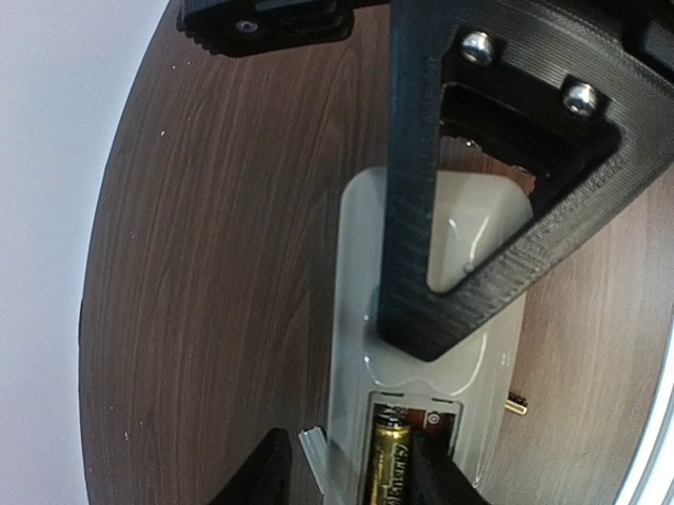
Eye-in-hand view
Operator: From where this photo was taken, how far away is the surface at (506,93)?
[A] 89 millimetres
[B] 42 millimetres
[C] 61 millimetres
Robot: C
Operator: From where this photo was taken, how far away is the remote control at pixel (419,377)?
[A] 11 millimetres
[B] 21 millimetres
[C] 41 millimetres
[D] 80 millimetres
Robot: D
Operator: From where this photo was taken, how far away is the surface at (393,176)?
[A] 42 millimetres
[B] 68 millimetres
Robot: B
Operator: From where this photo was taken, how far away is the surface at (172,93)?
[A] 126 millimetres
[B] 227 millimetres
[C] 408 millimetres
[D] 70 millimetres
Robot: C
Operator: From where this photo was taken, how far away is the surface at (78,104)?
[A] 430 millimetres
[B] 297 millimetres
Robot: A
